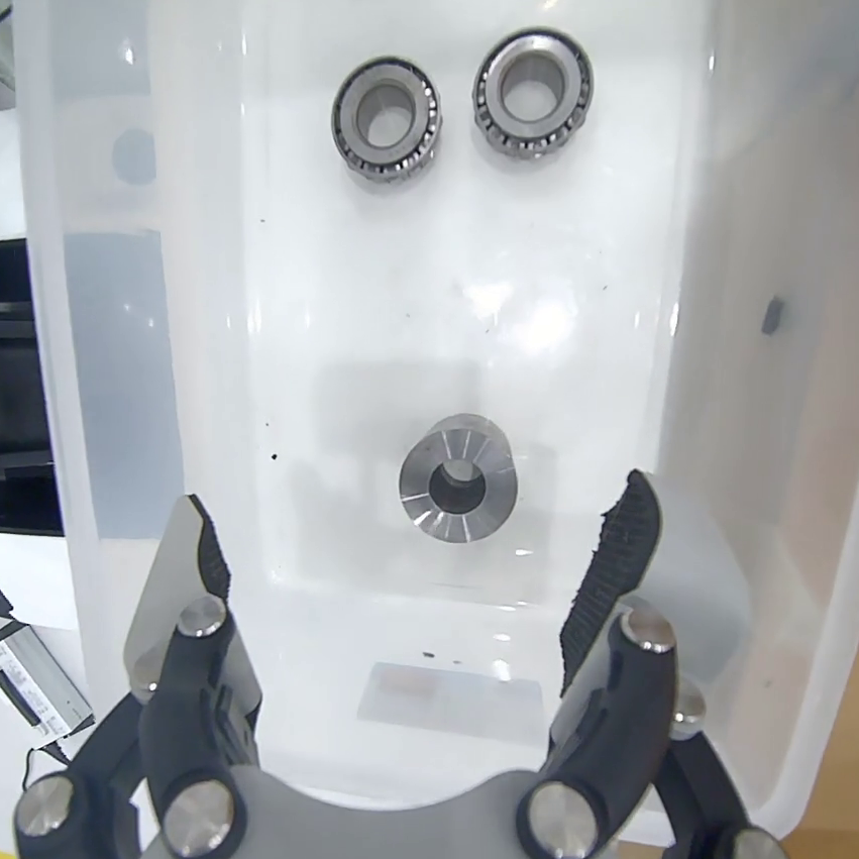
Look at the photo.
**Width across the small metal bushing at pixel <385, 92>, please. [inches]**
roughly 1.5 inches

